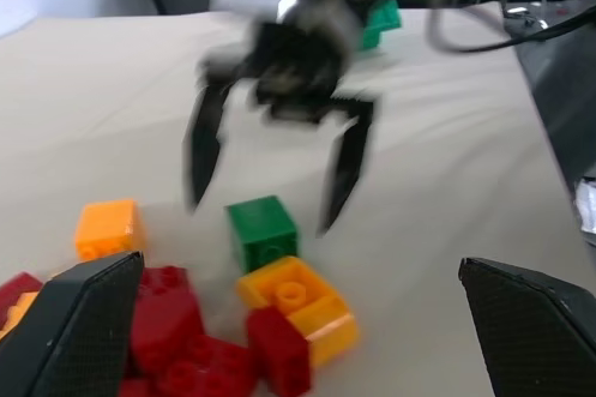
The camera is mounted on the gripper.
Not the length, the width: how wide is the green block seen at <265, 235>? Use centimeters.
3.4 centimeters

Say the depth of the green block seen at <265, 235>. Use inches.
9.7 inches

